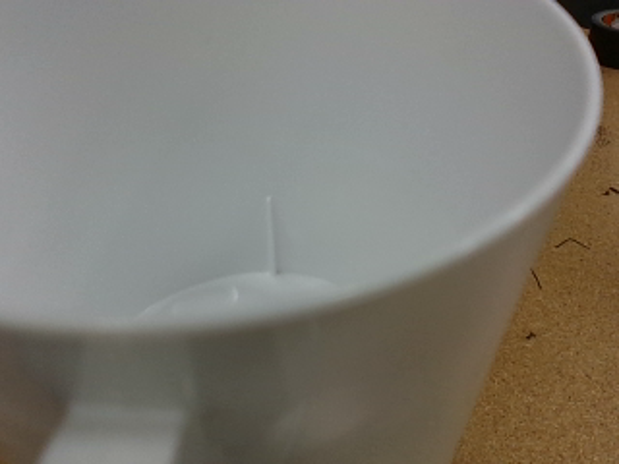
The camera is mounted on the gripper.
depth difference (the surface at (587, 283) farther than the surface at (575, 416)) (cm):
9
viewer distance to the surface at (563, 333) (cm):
42
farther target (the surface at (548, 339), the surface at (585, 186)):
surface at (585, 186)
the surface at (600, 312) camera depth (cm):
44
